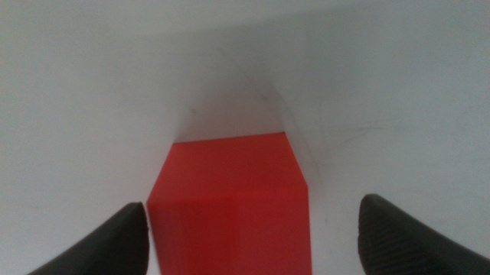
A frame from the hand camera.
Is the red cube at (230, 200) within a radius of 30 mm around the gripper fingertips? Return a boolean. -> true
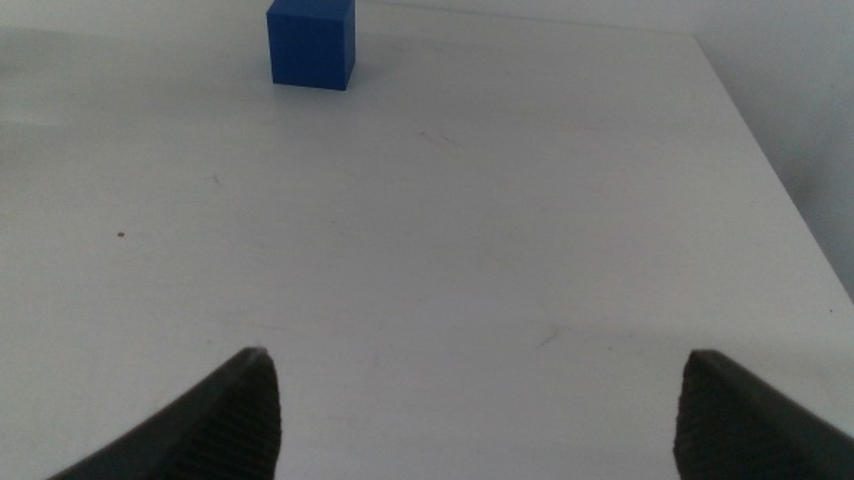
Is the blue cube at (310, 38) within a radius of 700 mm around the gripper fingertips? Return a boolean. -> true
